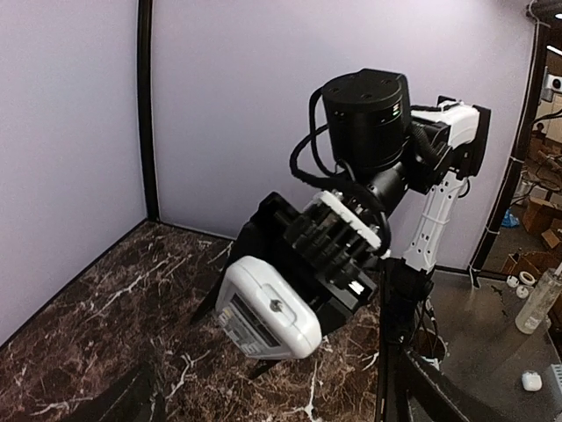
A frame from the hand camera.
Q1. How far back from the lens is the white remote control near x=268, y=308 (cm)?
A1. Looks like 11.4 cm.

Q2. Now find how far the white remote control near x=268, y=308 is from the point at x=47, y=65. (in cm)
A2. Looks like 67.8 cm.

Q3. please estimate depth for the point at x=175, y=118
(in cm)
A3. Roughly 80.9 cm.

